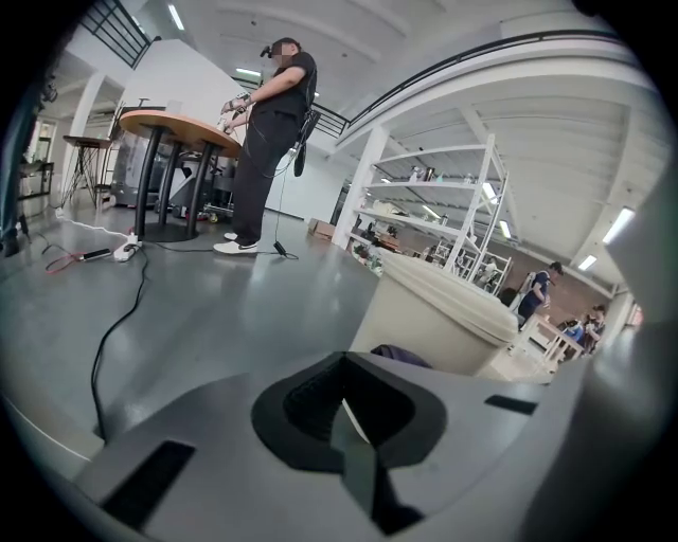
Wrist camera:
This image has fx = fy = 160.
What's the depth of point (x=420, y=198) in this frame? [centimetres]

195.4 cm

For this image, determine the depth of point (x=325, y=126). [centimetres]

382.9 cm

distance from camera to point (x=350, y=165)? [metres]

4.836 m

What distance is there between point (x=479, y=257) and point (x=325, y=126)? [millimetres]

5318 mm

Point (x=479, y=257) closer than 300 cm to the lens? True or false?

true

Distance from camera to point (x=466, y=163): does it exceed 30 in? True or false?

true

